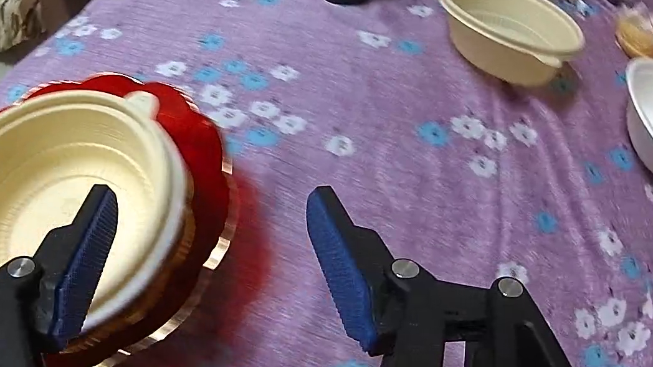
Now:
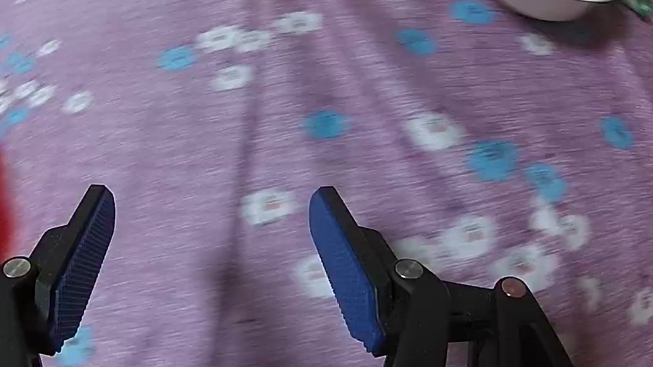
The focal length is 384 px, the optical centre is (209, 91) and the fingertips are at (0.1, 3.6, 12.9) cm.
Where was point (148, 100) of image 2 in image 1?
[416, 166]
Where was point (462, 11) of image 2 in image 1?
[616, 156]
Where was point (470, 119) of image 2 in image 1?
[622, 238]
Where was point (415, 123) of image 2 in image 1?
[603, 234]
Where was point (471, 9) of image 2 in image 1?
[621, 156]
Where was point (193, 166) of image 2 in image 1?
[460, 234]
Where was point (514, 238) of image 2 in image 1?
[633, 316]
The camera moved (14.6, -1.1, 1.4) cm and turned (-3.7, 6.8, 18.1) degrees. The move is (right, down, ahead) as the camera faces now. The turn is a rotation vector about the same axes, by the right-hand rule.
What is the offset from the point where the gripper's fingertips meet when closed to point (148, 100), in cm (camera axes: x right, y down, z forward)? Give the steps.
In image 1: (416, 166)
Lens distortion: too large to triangulate
Depth by eye ≈ 21.7 cm
Right of the camera = (x − centre x) × depth ÷ focal length = (148 − 209) × 21.7 ÷ 384 = -3.4 cm
Down from the camera = (y − centre y) × depth ÷ focal length = (100 − 91) × 21.7 ÷ 384 = 0.5 cm
Offset = (right, down, depth) − fingertips = (-3.4, 0.5, 21.7) − (0.1, 3.6, 12.9) = (-3.5, -3.1, 8.8) cm
Between the fingers? no
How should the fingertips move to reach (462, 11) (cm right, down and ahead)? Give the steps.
In image 1: (616, 156)
Lens distortion: too large to triangulate
Depth by eye ≈ 18.4 cm
Right of the camera ≈ 14.7 cm
Down from the camera ≈ -4.7 cm
Offset = (right, down, depth) − fingertips = (14.7, -4.7, 18.4) − (0.1, 3.6, 12.9) = (14.6, -8.3, 5.5) cm
Between the fingers? no
